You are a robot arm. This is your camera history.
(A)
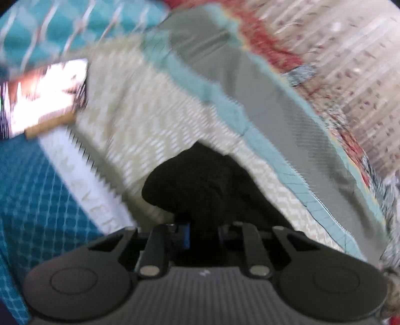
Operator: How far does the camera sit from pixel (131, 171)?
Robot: 18.2 centimeters
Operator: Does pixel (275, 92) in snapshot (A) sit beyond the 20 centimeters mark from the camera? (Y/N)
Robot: Y
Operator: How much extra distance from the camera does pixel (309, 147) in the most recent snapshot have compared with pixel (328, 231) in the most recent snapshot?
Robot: 12.9 centimeters
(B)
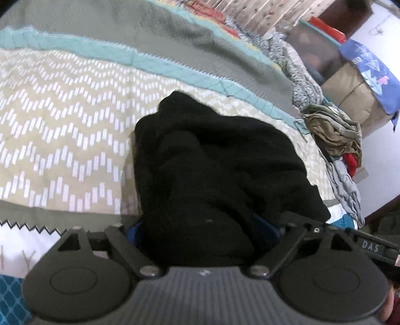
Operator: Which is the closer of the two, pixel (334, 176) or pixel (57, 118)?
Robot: Pixel (57, 118)
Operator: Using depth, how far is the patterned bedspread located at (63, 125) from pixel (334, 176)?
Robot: 65.7 centimeters
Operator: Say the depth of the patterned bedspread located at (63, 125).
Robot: 14.2 centimeters
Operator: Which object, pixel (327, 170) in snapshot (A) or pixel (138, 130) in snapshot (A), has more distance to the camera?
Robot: Pixel (327, 170) in snapshot (A)
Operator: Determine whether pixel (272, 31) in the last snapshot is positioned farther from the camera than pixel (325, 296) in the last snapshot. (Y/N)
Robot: Y
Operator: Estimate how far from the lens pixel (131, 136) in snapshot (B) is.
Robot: 18.9 centimeters
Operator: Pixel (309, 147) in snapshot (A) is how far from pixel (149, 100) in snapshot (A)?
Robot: 45.9 centimeters
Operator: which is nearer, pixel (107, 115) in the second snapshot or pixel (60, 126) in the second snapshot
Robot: Pixel (60, 126) in the second snapshot
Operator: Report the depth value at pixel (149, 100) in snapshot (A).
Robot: 26.8 centimeters
